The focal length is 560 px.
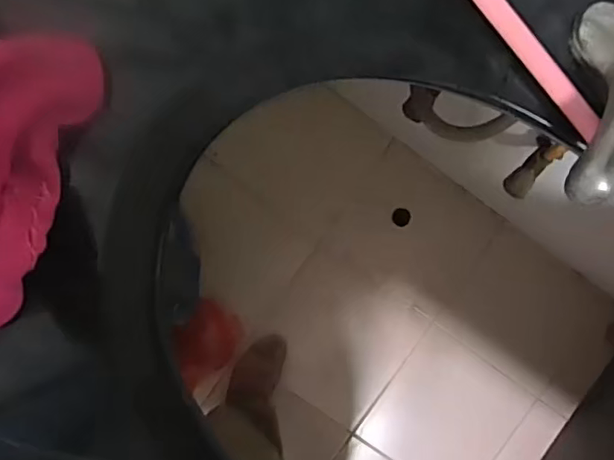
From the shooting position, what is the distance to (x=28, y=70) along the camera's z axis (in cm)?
38.8

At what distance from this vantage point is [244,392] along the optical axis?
1107mm

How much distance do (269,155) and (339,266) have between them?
0.878 ft

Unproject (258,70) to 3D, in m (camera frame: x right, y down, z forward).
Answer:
(-0.031, -0.111, 0.425)

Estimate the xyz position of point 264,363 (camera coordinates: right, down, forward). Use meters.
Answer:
(-0.083, 0.272, 1.133)

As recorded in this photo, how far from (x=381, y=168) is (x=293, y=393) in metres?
0.513

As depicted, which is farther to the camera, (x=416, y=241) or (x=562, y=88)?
(x=416, y=241)

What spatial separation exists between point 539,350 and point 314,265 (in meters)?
0.520

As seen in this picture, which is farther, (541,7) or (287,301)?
(287,301)

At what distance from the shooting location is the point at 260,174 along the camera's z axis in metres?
1.173

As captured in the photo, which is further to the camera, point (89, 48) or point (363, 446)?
point (363, 446)

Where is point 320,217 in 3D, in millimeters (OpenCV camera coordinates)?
(31, -22, 1201)

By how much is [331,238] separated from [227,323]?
0.281 metres

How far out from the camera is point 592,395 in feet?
3.855

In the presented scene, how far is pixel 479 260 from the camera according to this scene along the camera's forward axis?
1.181 metres

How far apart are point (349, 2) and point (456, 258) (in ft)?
2.811

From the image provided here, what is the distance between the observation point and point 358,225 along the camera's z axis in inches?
47.48

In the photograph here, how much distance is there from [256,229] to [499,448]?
71.1 centimetres

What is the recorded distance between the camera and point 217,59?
426mm

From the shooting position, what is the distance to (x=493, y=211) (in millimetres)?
1160

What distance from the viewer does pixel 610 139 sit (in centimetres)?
34.4
